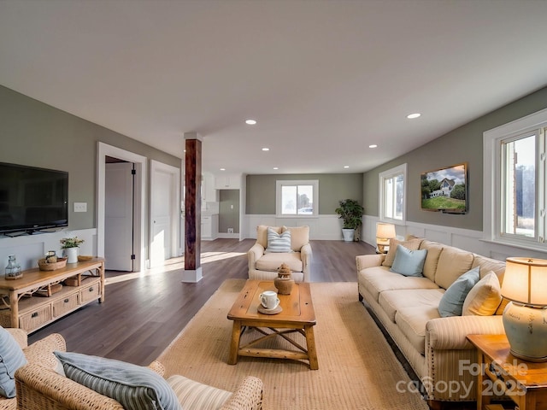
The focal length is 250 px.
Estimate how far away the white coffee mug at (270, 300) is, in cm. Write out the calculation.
Endpoints: (260, 300), (279, 300)
Real span ≈ 15.9 cm
Span in the image = 279 - 260 = 19 px
Distance = focal length · real span / span in the image = 250 · 15.9 / 19 = 209.2 cm
